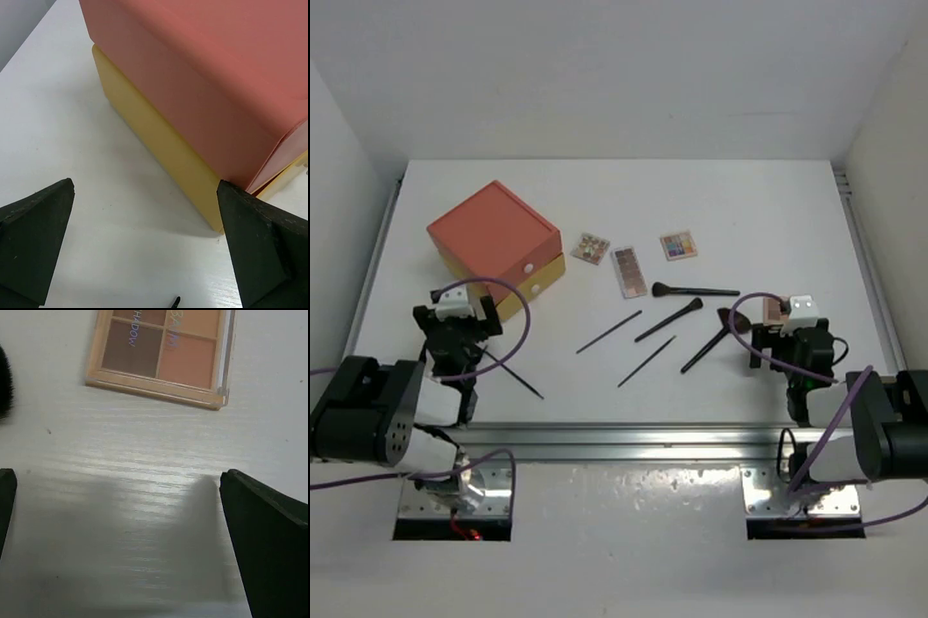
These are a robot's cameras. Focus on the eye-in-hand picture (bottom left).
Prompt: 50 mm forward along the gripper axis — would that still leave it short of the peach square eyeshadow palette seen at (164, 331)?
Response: yes

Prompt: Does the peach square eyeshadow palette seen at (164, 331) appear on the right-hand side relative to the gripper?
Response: yes

